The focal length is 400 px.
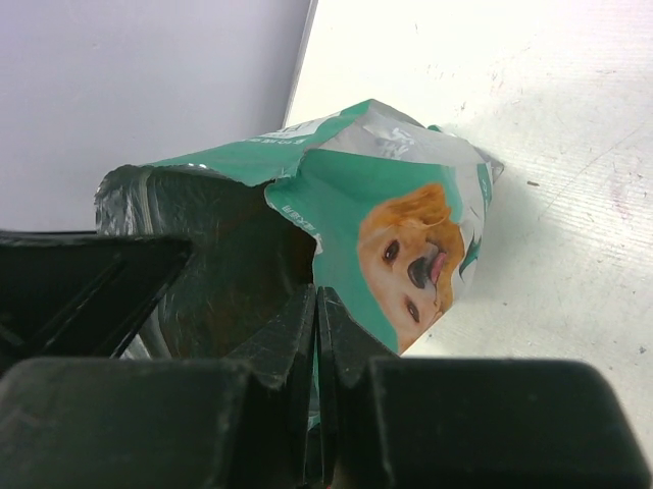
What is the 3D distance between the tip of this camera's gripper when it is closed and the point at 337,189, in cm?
5.5

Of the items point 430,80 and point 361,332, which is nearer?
point 361,332

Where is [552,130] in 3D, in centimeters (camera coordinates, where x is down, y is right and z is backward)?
(-11.7, 23.7, -41.4)

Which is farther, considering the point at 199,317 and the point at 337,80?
the point at 337,80

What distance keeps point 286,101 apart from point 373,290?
579mm

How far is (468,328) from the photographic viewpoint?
18.11 inches

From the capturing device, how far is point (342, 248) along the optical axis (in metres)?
0.172

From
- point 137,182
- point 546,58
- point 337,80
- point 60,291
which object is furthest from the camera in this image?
point 337,80

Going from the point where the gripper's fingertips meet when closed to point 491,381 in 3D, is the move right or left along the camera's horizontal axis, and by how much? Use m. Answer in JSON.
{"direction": "right", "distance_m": 0.016}

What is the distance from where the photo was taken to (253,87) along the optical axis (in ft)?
2.112

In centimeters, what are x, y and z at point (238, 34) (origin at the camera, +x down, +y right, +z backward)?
(-31.3, -12.9, -59.6)

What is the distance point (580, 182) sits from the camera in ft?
1.303

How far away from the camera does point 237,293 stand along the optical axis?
195 mm

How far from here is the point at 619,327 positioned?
0.372 meters

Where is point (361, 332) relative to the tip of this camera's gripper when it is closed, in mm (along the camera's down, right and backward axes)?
(3, 12, 53)

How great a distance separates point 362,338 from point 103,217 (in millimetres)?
160

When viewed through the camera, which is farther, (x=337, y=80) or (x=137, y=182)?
(x=337, y=80)

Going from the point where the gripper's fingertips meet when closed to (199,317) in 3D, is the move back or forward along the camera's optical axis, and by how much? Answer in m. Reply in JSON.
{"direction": "forward", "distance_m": 0.045}

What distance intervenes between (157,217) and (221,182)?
0.109ft

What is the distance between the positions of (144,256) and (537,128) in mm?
414

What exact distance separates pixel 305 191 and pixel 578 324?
0.358m

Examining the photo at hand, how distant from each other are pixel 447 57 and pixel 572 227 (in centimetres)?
25.1

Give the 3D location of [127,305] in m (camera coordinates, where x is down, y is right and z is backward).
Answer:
(0.026, -0.084, -0.170)

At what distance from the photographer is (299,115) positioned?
64.6 centimetres

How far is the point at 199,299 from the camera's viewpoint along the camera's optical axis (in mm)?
194

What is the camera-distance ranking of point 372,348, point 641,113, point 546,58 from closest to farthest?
point 372,348 < point 641,113 < point 546,58

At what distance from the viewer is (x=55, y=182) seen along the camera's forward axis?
482 mm
